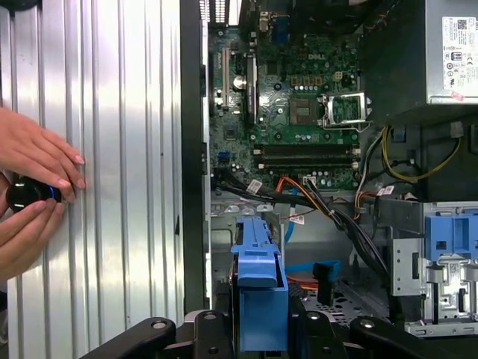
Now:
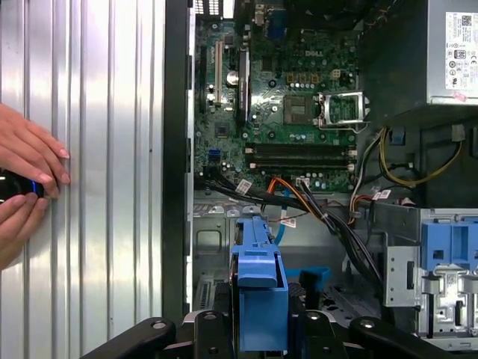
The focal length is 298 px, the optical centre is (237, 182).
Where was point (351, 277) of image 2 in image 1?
[358, 270]
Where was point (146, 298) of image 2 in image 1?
[161, 297]
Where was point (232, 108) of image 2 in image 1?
[240, 112]
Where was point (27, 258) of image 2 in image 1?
[46, 260]
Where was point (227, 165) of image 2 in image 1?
[236, 166]
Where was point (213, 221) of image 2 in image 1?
[225, 220]
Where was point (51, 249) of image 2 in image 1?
[69, 251]
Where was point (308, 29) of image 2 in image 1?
[310, 34]
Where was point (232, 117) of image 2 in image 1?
[240, 120]
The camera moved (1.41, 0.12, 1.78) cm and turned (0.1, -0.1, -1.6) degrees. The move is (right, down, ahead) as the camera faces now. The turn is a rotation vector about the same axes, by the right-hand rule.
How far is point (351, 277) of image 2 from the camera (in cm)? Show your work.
Match in image 1: (358, 270)
Lens distortion: small
Corrected for the turn = (358, 270) rotated by (-0.1, 0.1, 1.6) degrees = (356, 274)
Parallax in x = 356 - 351 = 5 px, too small to triangulate
Depth ≈ 44.4 cm
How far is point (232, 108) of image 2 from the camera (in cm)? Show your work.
Match in image 1: (240, 112)
Lens distortion: small
Corrected for the turn = (240, 112) rotated by (-0.1, 0.1, 1.6) degrees = (242, 113)
Parallax in x = 242 - 232 = 10 px
Pixels from centre = 242 - 237 = 5 px
Depth = (focal length · move right - pixels from centre · move ahead) / parallax = (298 · 1.41 - 5 · 1.78) / 10 = (420.18 - 8.9) / 10 = 411.28 / 10 = 41.1 cm
